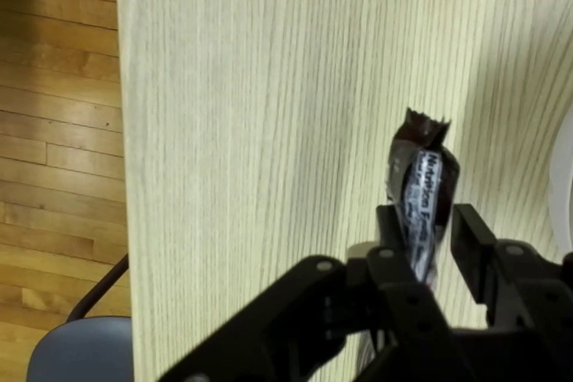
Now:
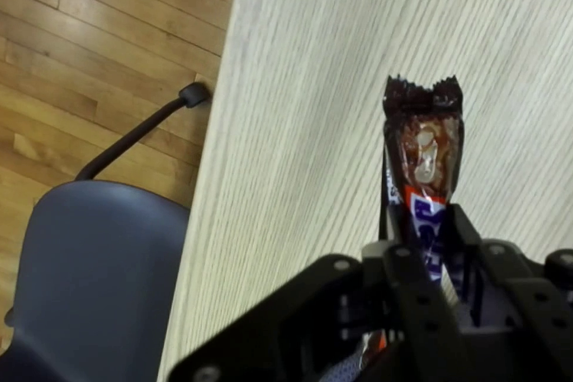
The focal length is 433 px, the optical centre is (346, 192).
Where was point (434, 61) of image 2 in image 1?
[308, 143]
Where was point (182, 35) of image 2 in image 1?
hidden
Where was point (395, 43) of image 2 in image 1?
[270, 136]
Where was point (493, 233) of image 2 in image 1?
hidden
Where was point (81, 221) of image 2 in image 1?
[75, 360]
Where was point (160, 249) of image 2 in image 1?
hidden
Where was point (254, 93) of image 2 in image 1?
[163, 207]
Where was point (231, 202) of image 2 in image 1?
[168, 312]
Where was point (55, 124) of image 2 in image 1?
[57, 270]
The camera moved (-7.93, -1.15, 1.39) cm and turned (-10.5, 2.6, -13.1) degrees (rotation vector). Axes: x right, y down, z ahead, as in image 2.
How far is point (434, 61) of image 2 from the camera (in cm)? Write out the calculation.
Match in image 1: (308, 143)
Lens distortion: small
Without the rotation = (308, 143) rotated by (10.5, -2.6, 13.1) degrees = (308, 50)
Shift in x = 308 - 434 = -126 px
Pixels from centre = 308 - 346 = -38 px
Depth = (focal length · move right - pixels from centre · move ahead) / shift = (433 · (-7.93) - (-38) · 1.39) / (-126) = (-3433.69 - (-52.82)) / (-126) = -3380.87 / (-126) = 26.8 cm
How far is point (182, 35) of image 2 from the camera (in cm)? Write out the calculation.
Match in image 1: hidden, so can't triangulate
Depth ≈ 92.8 cm
